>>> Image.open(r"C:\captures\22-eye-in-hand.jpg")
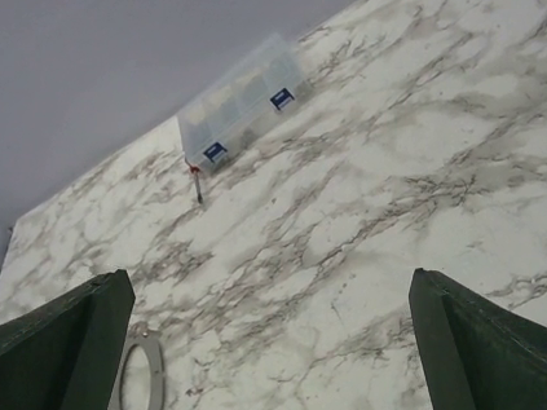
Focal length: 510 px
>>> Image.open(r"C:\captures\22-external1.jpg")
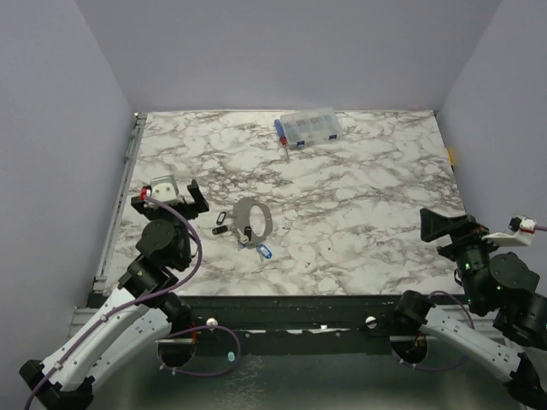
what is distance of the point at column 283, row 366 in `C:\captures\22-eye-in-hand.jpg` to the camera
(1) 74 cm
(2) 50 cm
(2)
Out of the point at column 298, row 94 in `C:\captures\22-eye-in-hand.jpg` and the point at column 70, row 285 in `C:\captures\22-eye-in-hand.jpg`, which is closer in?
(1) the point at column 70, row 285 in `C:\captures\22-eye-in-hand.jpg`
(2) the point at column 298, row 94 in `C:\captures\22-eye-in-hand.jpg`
(2)
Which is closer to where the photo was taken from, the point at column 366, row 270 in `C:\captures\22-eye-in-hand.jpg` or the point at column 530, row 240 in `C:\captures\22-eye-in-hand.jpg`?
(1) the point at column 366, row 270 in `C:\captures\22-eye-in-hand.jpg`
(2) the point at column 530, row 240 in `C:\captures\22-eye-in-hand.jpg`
(2)
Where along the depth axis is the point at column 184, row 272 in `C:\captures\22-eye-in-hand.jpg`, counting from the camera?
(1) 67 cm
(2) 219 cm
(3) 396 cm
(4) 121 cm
(1)
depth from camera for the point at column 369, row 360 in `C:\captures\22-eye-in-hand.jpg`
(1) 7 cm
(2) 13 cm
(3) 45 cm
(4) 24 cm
(3)
